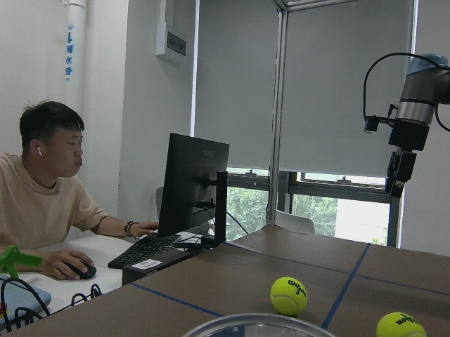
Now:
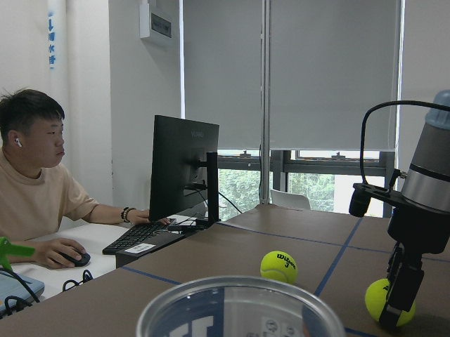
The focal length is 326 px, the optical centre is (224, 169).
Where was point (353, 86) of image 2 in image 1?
[362, 112]
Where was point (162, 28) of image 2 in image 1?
[177, 46]
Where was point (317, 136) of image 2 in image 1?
[324, 159]
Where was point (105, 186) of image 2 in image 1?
[111, 197]
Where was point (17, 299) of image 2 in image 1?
[28, 310]
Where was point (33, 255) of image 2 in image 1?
[40, 265]
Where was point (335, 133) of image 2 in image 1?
[342, 158]
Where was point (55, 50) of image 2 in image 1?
[72, 62]
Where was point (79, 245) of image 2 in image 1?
[86, 257]
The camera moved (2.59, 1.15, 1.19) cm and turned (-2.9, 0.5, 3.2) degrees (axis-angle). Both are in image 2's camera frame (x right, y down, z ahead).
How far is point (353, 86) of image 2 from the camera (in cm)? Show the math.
Match in image 1: (362, 112)
Lens distortion: small
Corrected for the turn = (362, 112) rotated by (2.9, -0.5, -3.2) degrees = (356, 87)
Parallax in x = 356 - 353 = 3 px, too small to triangulate
Estimated depth ≈ 235.4 cm
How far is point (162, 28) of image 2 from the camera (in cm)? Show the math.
Match in image 1: (177, 46)
Lens distortion: small
Corrected for the turn = (177, 46) rotated by (2.9, -0.5, -3.2) degrees = (166, 30)
Parallax in x = 166 - 162 = 4 px, too small to triangulate
Estimated depth ≈ 253.7 cm
